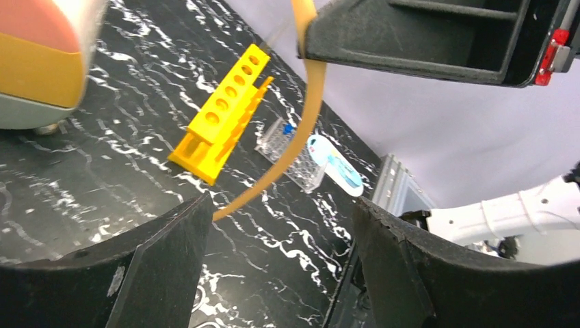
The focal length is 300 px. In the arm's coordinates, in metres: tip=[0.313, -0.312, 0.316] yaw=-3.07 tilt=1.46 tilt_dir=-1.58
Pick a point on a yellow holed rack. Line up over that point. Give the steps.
Yellow holed rack: pixel (222, 119)
Going straight down, the gripper lands at: (147, 287)
Gap right in the image ≈ 0.031 m
Gap up in the image ≈ 0.209 m
Image right, in the arm's axes = (cos(yaw), sin(yaw)) = (cos(-3.07), sin(-3.07)) = (-0.997, -0.072)
Image up, in the arm's axes = (-sin(yaw), cos(yaw)) = (0.072, -0.997)
Move = gap right · image right + gap up · image up = 0.031 · (-0.997, -0.072) + 0.209 · (0.072, -0.997) = (-0.016, -0.211) m
Goal = tip + move = (0.313, -0.312) + (-0.016, -0.211) = (0.297, -0.523) m
Length of the move = √((-0.016)² + (-0.211)²) = 0.212 m
Lined up before moving (within 0.02 m)? 0.212 ≥ 0.02, so no
